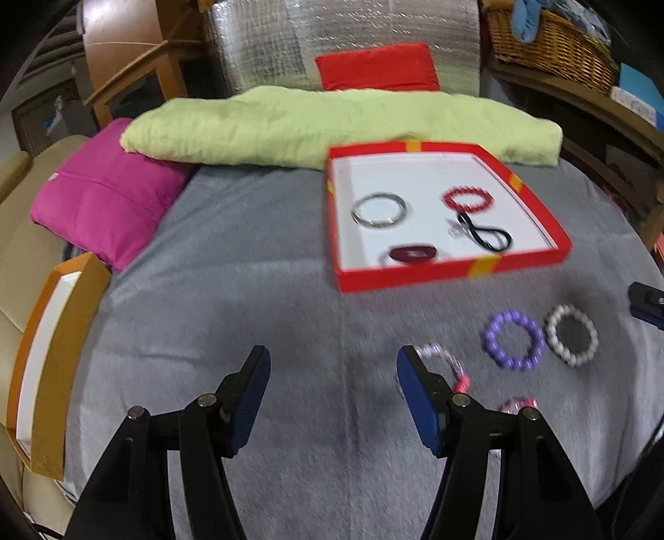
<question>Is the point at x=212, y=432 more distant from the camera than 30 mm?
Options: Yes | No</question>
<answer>Yes</answer>
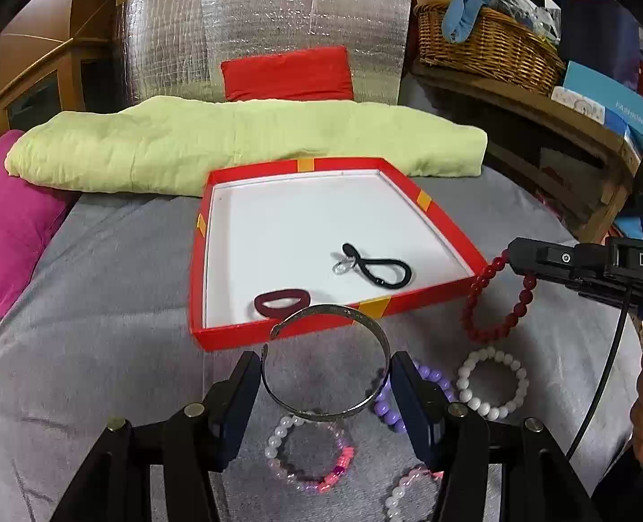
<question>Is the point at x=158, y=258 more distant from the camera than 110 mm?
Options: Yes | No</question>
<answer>Yes</answer>
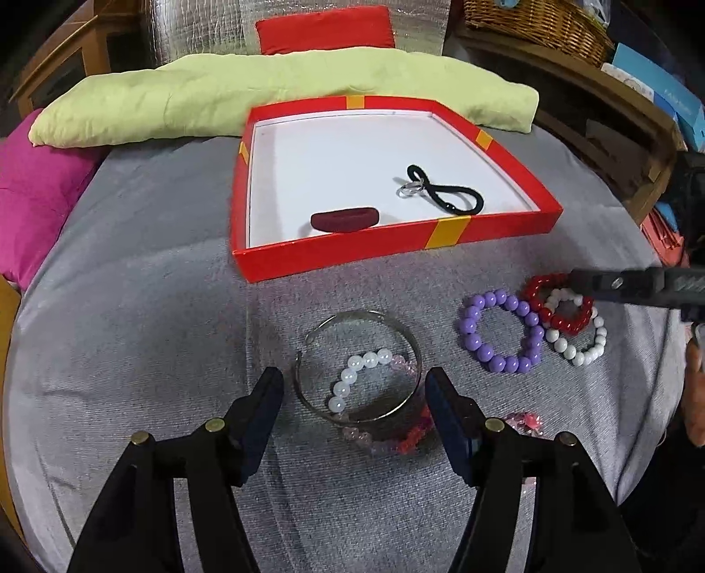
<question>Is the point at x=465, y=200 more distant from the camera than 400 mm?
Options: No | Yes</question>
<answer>No</answer>
